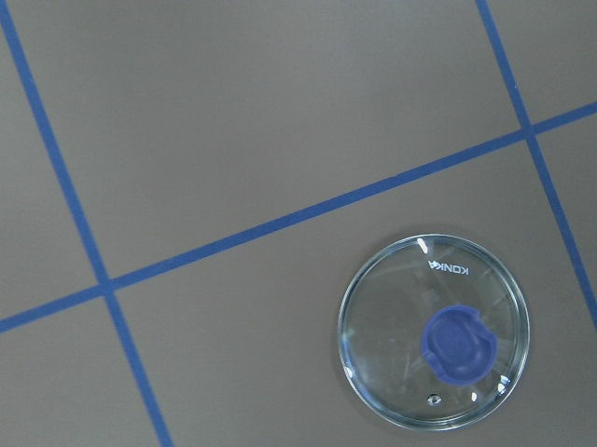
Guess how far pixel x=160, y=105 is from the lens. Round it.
0.37 m
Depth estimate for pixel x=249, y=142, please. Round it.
0.38 m
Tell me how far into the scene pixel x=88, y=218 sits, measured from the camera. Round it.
0.37 m
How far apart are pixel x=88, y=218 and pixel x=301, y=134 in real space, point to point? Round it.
0.20 m
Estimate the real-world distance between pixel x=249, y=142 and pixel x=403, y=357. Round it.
0.24 m
